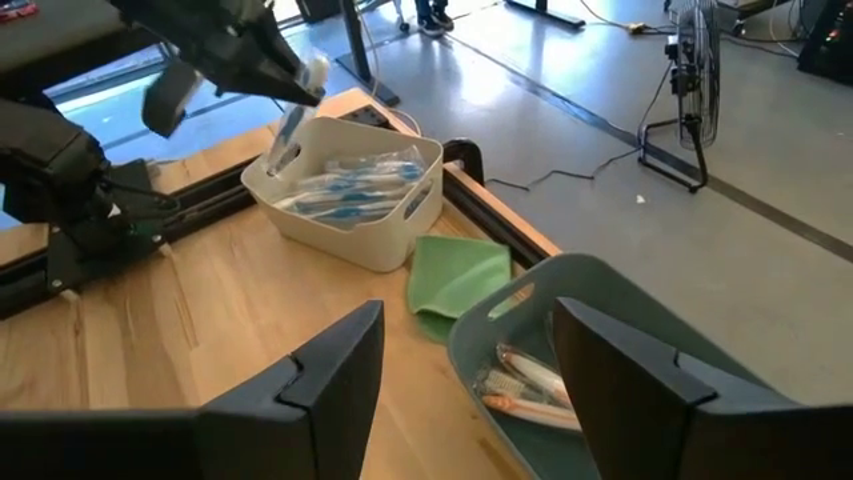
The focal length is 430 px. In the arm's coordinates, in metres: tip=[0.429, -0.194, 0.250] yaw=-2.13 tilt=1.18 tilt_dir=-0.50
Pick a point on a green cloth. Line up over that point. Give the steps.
Green cloth: pixel (460, 266)
Spot straight below the gripper: below the image
Error right in the image ≈ -0.020 m
Error up in the image ≈ 0.227 m
Image right, in the arm's axes = (cos(yaw), sin(yaw)) = (cos(-2.13), sin(-2.13)) = (-0.531, -0.848)
Image up, in the arm's axes = (-sin(yaw), cos(yaw)) = (0.848, -0.531)
Move = error right × image right + error up × image up = -0.020 × (-0.531, -0.848) + 0.227 × (0.848, -0.531) = (0.203, -0.104) m
Target = tip + move = (0.429, -0.194) + (0.203, -0.104) = (0.632, -0.298) m
Distance to move = √(0.203² + (-0.104)²) = 0.228 m
Lined up to begin with (within 0.02 m)? 0.228 ≥ 0.02, so no
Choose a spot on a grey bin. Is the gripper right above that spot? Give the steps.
Grey bin: pixel (573, 275)
Spot straight below the gripper: below the image
Error right in the image ≈ 0.074 m
Error up in the image ≈ 0.165 m
Image right, in the arm's axes = (cos(yaw), sin(yaw)) = (cos(-2.13), sin(-2.13)) = (-0.531, -0.848)
Image up, in the arm's axes = (-sin(yaw), cos(yaw)) = (0.848, -0.531)
Move = error right × image right + error up × image up = 0.074 × (-0.531, -0.848) + 0.165 × (0.848, -0.531) = (0.101, -0.150) m
Target = tip + move = (0.429, -0.194) + (0.101, -0.150) = (0.530, -0.344) m
Distance to move = √(0.101² + (-0.150)²) = 0.181 m
Lined up (within 0.02 m)? 0.181 ≥ 0.02, so no
